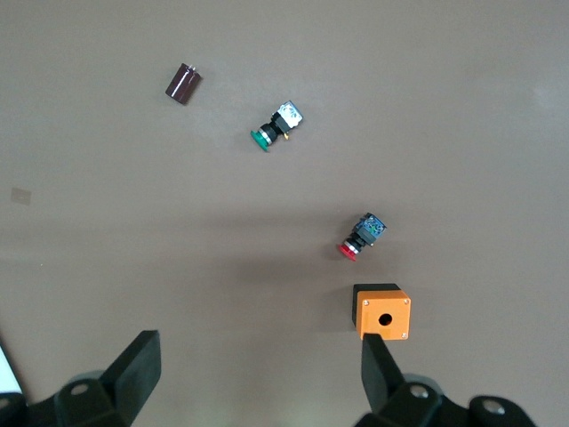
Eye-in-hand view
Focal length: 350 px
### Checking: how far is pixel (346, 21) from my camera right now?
51.1 centimetres

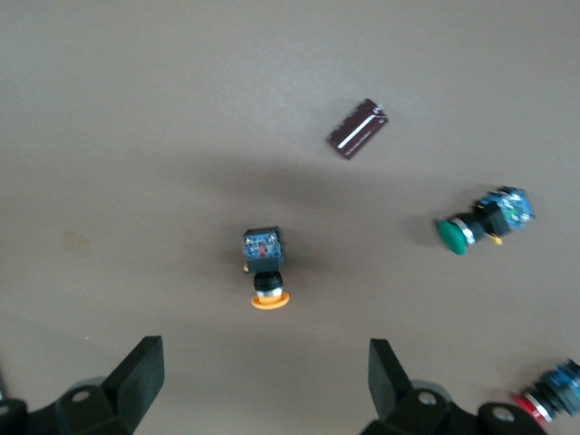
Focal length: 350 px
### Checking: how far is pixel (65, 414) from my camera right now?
9.9 centimetres

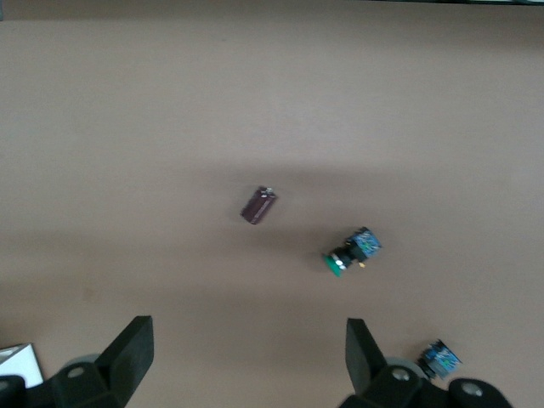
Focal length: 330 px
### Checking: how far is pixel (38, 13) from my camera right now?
46.4 centimetres

